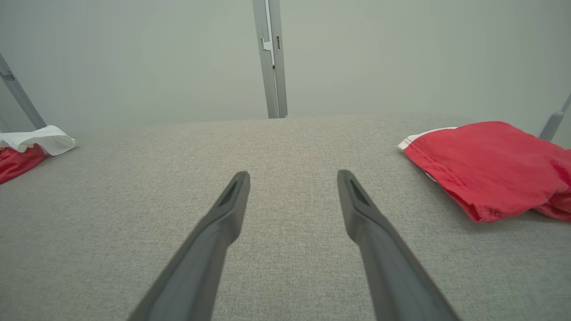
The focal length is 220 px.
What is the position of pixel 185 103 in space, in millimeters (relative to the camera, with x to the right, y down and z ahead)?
(-334, -189, 737)

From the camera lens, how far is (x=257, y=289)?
17.7 cm

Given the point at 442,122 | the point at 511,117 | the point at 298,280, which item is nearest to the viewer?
the point at 298,280

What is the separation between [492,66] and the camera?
594 millimetres

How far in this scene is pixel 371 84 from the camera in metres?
0.655

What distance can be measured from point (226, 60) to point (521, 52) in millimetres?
828

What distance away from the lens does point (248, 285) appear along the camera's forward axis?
0.180m

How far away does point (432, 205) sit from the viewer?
0.232 m

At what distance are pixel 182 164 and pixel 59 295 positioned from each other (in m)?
0.188

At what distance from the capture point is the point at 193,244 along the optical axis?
0.228 feet

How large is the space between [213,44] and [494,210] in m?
0.699

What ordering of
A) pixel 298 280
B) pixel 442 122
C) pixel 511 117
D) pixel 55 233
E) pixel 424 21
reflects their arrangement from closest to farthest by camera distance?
1. pixel 298 280
2. pixel 55 233
3. pixel 442 122
4. pixel 424 21
5. pixel 511 117

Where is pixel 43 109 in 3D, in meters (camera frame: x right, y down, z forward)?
(-0.913, -0.188, 0.791)

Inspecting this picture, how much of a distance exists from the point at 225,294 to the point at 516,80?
0.903 meters

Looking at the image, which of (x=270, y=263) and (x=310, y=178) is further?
(x=310, y=178)

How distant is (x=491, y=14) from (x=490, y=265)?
672 mm

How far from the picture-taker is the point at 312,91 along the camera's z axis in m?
0.689

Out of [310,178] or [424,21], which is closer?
[310,178]

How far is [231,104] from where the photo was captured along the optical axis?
731 mm

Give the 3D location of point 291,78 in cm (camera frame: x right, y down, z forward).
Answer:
(2.1, -24.9, 67.5)

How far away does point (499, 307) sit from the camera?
0.506 feet

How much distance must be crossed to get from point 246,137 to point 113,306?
0.271m

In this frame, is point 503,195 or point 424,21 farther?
point 424,21
